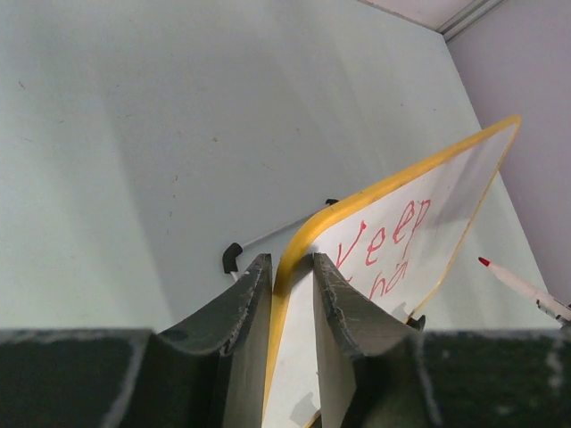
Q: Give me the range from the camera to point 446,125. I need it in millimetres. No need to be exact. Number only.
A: 627
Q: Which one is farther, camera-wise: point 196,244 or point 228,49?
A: point 228,49
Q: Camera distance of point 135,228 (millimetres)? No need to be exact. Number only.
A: 280
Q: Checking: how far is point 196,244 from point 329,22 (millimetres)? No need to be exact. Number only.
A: 378
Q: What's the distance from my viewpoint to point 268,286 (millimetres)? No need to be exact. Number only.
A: 126
